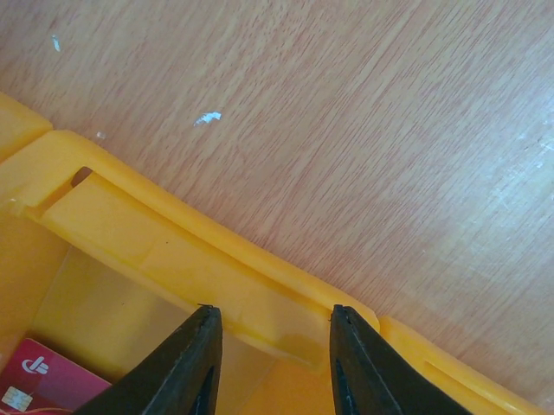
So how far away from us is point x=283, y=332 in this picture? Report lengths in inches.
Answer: 4.0 in
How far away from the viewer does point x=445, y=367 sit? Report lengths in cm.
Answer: 12.2 cm
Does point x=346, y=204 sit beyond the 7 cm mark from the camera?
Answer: yes
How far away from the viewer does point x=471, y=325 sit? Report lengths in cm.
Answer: 14.7 cm
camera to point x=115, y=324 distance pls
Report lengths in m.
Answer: 0.144 m
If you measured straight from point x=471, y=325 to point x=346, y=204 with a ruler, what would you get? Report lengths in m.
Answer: 0.079 m
